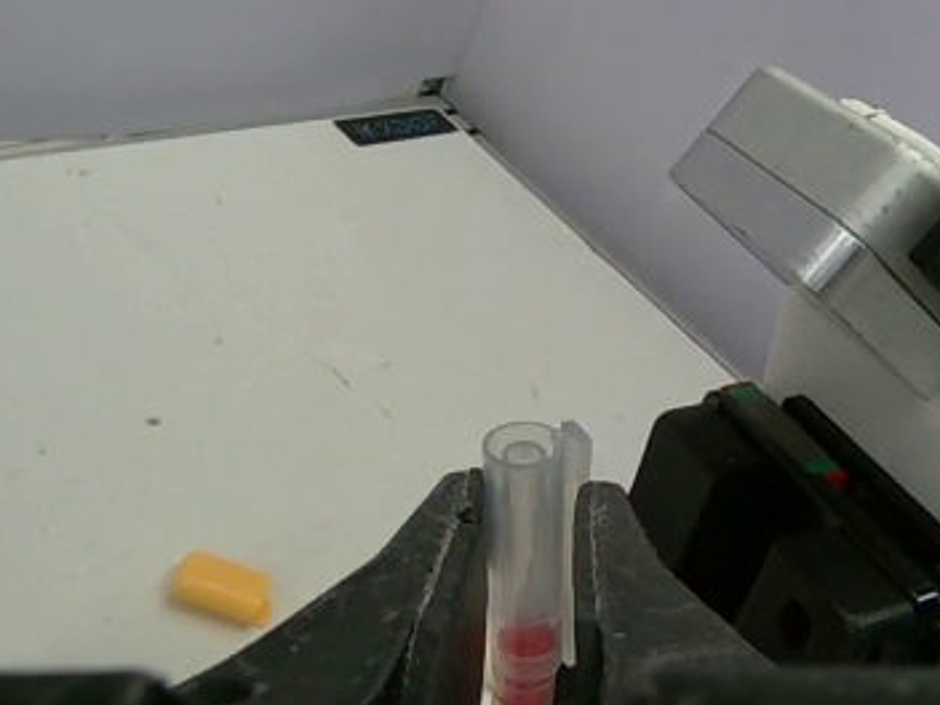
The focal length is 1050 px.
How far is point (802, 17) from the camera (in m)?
0.724
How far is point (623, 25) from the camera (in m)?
0.813
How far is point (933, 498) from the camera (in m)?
0.166
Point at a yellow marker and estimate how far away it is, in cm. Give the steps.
Position in the image: (209, 583)
Edge pixels: (176, 571), (270, 604)
Size in the image = √((270 − 176)² + (604 − 571)²) = 100 px
True size ≈ 4.3 cm
Distance = focal length × true size ÷ size in the image = 1050 × 4.3 ÷ 100 = 45.1 cm
